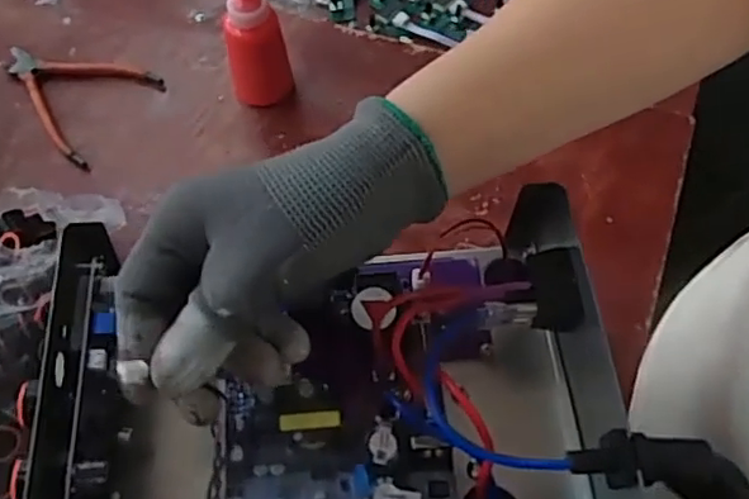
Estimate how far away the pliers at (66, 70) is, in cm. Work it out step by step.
Edges: (4, 66), (165, 89)
True span across the view ≈ 14.0 cm
Span in the image = √((165 − 4)² + (89 − 66)²) = 163 px
Focal length ≈ 730 px
Distance = focal length × true span / span in the image = 730 × 14.0 / 163 = 62.7 cm
